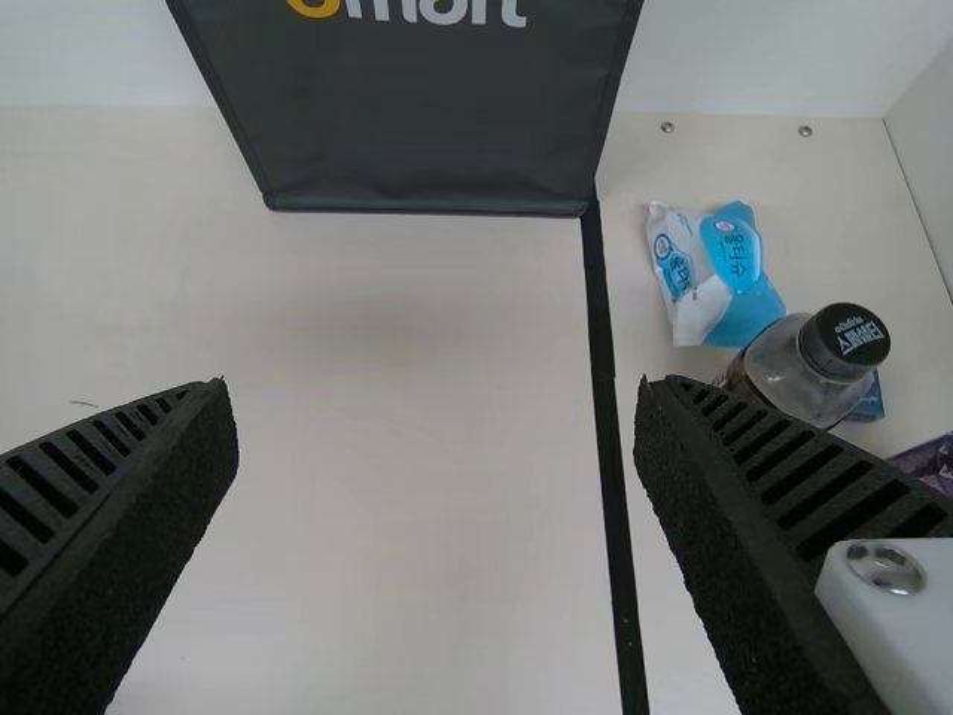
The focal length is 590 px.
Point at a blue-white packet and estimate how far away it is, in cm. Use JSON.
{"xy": [719, 294], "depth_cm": 44.0}
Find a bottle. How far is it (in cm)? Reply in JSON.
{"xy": [809, 365], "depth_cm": 31.8}
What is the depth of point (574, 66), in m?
0.402
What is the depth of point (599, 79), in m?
0.411
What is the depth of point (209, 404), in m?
0.102
